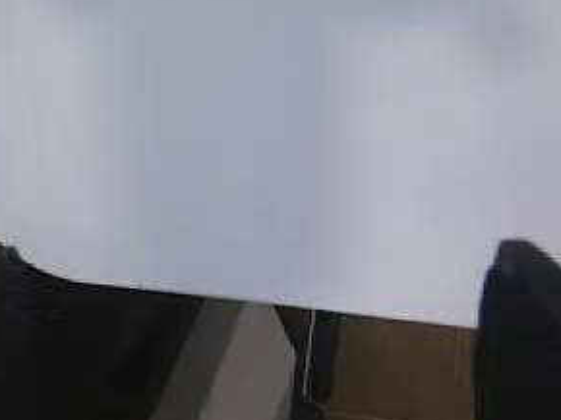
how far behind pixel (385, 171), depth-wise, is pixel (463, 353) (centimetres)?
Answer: Around 78.3 cm, I think.
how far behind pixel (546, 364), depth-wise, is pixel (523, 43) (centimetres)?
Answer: Around 18.3 cm, I think.
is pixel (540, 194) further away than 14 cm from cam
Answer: yes
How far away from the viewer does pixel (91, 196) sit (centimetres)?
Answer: Somewhere near 30.7 cm.
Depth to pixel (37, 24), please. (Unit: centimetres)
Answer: 29.5 cm, roughly.
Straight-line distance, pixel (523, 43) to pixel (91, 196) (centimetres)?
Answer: My estimate is 14.3 cm.
